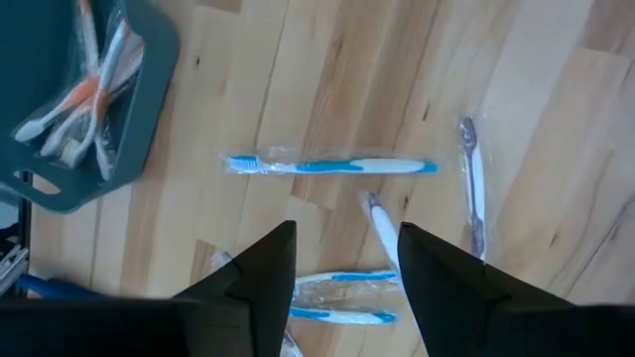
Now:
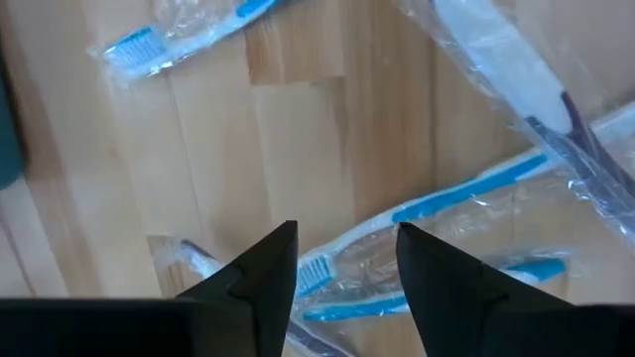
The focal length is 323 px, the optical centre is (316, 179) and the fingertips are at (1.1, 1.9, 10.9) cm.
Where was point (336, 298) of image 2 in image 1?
[296, 305]
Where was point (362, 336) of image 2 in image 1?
[298, 327]
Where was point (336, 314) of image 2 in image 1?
[293, 313]
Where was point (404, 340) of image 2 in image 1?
[318, 336]
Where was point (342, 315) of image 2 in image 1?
[295, 314]
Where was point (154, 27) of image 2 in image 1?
[257, 155]
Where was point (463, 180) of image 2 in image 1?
[366, 272]
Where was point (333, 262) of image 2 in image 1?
[298, 287]
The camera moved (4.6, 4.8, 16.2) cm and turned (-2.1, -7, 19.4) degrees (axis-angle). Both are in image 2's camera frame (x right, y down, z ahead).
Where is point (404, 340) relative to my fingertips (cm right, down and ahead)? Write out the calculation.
In image 1: (318, 336)
Lens distortion: small
Corrected for the turn = (318, 336) rotated by (2.1, 7, -19.4) degrees = (407, 308)
Shift in y = 308 - 340 = -32 px
Pixels from centre = 308 - 179 = 129 px
Depth = (focal length × move down - pixels from centre × move ahead) / shift = (323 × 4.8 - 129 × 16.2) / (-32) = (1550.4 - 2089.8) / (-32) = -539.4 / (-32) = 16.9 cm
Right of the camera = (x - centre x) × depth / focal length = (404 - 316) × 16.9 / 323 = 4.6 cm
Down from the camera = (y - centre y) × depth / focal length = (340 - 179) × 16.9 / 323 = 8.4 cm
From the fingertips = (right, down, depth) - fingertips = (4.6, 8.4, 16.9) - (1.1, 1.9, 10.9) = (3.5, 6.5, 6.0) cm
Is that point where the fingertips would close? no
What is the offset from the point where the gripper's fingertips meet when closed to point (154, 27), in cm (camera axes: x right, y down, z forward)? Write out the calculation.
In image 1: (257, 155)
Lens distortion: small
Corrected for the turn = (257, 155) rotated by (2.1, 7, -19.4) degrees = (290, 158)
Shift in x = 290 - 154 = 136 px
Pixels from centre = 290 - 316 = -26 px
Depth = (focal length × move right - pixels from centre × move ahead) / shift = (323 × 4.6 - (-26) × 16.2) / 136 = (1485.8 - (-421.2)) / 136 = 1907 / 136 = 14.0 cm
Right of the camera = (x - centre x) × depth / focal length = (154 - 316) × 14.0 / 323 = -7.0 cm
Down from the camera = (y - centre y) × depth / focal length = (27 - 179) × 14.0 / 323 = -6.6 cm
From the fingertips = (right, down, depth) - fingertips = (-7.0, -6.6, 14.0) - (1.1, 1.9, 10.9) = (-8.1, -8.5, 3.1) cm
Is that point where the fingertips would close? no
